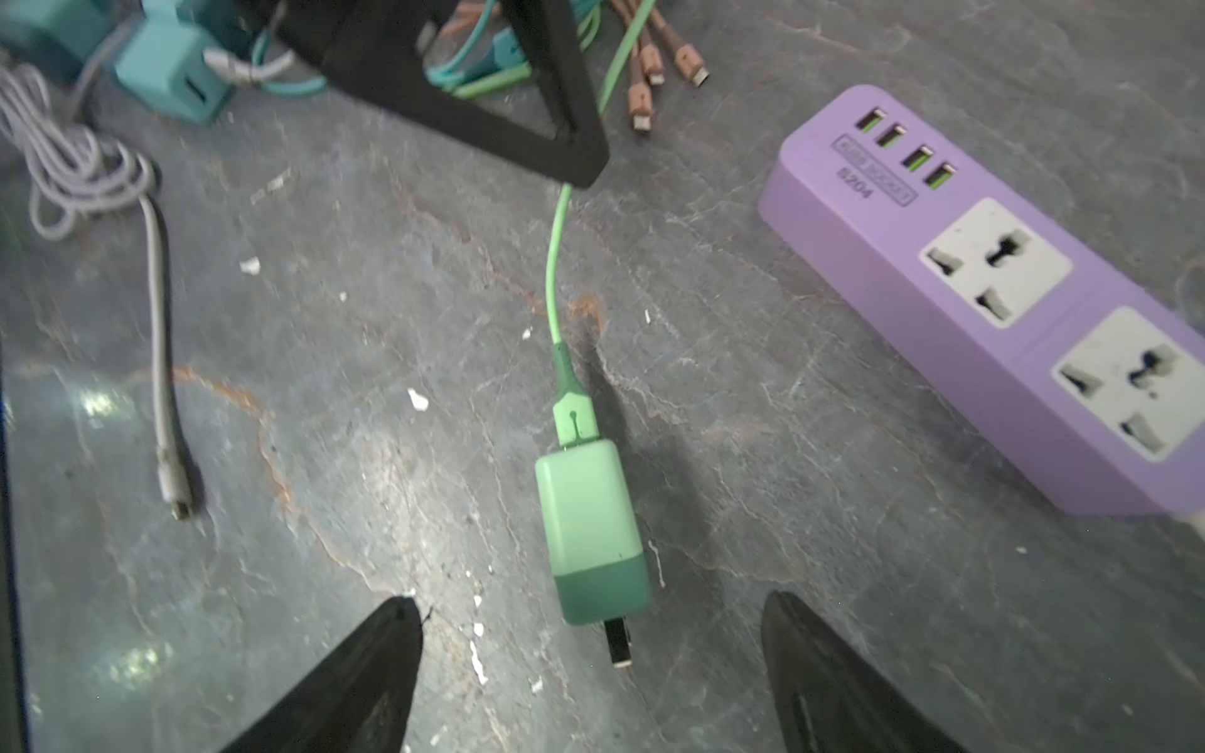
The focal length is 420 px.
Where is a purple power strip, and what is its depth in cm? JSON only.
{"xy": [872, 189], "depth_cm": 15.1}
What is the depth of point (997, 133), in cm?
18.4
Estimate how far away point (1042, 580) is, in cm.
14.0
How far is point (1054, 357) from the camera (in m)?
0.130
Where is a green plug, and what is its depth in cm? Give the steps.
Pixel: (600, 573)
Endpoints: (539, 493), (622, 472)
Span in the image = sqrt((622 - 539)^2 + (493 - 472)^2) = 86 px
Physical span ≈ 2.5 cm
Depth = focal length * physical span / span in the image = 420 * 2.5 / 86 = 12.2 cm
